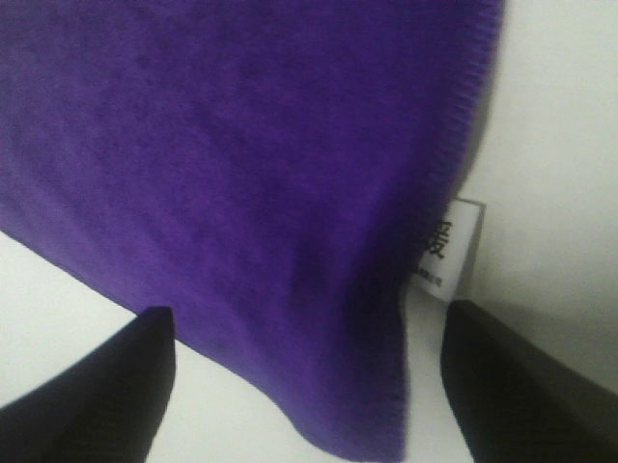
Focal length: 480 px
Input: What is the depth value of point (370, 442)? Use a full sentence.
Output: The distance from the camera to point (370, 442) is 13cm.
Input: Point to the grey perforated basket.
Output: The camera can't see the grey perforated basket from here.
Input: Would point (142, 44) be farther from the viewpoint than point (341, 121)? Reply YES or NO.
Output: YES
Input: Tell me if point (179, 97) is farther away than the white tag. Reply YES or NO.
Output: YES
